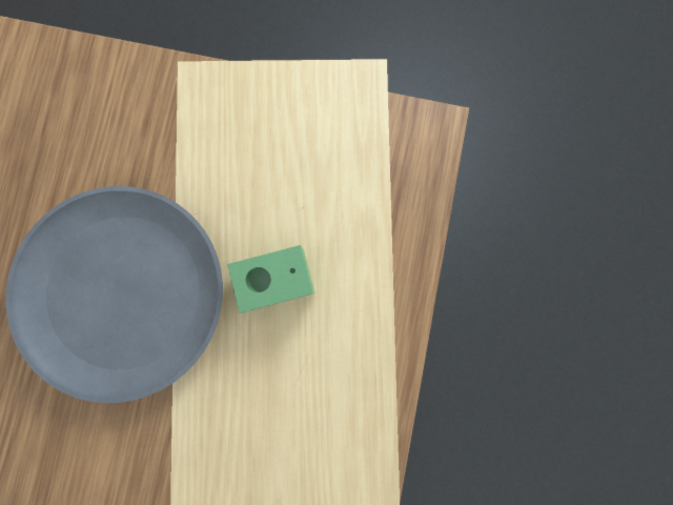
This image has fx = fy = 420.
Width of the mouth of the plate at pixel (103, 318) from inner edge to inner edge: 0.209 m
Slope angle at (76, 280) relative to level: 0°
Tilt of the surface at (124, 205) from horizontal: 26°
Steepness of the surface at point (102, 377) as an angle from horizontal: 24°
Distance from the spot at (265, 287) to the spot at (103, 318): 0.176 m
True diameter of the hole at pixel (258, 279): 0.025 m
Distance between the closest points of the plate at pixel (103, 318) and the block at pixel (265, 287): 0.012 m
